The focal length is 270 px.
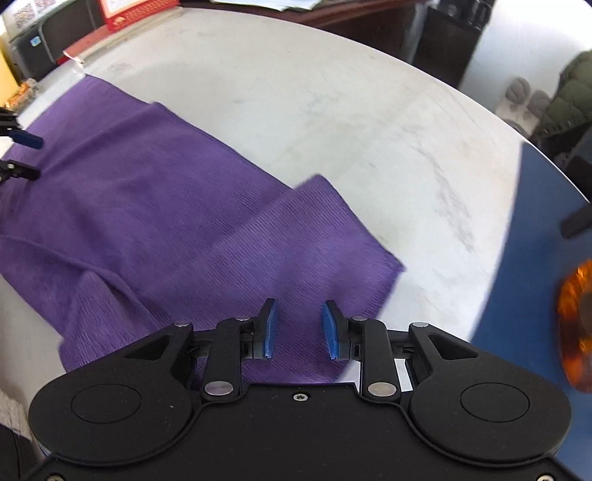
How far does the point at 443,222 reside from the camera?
0.209 m

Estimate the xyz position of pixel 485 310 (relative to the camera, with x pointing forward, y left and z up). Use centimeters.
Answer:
(17.6, -14.7, -5.6)

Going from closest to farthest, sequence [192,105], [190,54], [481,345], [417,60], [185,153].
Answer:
[481,345] < [185,153] < [192,105] < [190,54] < [417,60]

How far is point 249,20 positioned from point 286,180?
41.6cm

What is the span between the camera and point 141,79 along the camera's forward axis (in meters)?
0.303

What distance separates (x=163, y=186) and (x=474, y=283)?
10.58 inches

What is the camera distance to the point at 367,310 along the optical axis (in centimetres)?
14.9

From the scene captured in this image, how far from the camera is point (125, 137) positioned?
0.243 metres

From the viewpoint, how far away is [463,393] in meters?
0.048

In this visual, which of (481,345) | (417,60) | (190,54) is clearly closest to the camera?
(481,345)

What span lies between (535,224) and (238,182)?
11.91 inches

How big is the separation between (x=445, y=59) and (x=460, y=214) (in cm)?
142.6

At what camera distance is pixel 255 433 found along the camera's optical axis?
0.141 feet

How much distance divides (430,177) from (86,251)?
1.027 feet

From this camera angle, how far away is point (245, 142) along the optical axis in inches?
9.46

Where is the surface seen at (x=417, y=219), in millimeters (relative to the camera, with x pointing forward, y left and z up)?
(210, -96, 17)

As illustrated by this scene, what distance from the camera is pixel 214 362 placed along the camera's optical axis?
66mm

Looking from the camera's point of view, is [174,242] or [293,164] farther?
[293,164]

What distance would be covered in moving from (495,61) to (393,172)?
161.2 cm

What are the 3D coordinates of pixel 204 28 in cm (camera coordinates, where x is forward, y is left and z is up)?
(38.2, 17.6, 39.4)

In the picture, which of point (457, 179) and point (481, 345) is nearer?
point (481, 345)

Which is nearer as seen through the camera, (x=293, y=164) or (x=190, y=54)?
(x=293, y=164)

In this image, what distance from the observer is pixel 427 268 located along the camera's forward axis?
19.1cm
